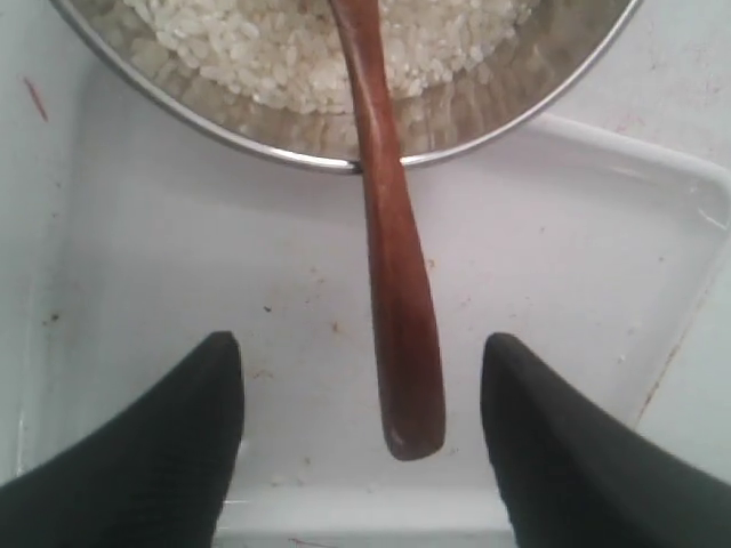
Between pixel (671,143) and pixel (18,355), which is nearer the lens? Tell me briefly.
Answer:
Between pixel (18,355) and pixel (671,143), the lens is nearest to pixel (18,355).
I'm trying to figure out if pixel (176,416) or pixel (59,531) is closer to the camera. Which? Tell me briefly.
Answer:
Comparing pixel (176,416) with pixel (59,531), the nearer to the camera is pixel (59,531).
What's the straight distance from pixel (330,427) over to pixel (591,354)? Round it. Tell me briefly.
Answer:
The direct distance between pixel (330,427) and pixel (591,354) works out to 5 in.
Give me the depth of pixel (241,507). Round it. Tell me briefly.
Answer:
The z-distance from the camera to pixel (241,507) is 9 in.
Is pixel (591,354) nearer than 26 in to the camera or not? Yes or no?
Answer:
yes
Tell me how far into the scene pixel (330,427) sits, measured from the camera. Round it. Tell me briefly.
Answer:
The distance between the lens and pixel (330,427) is 9 in.
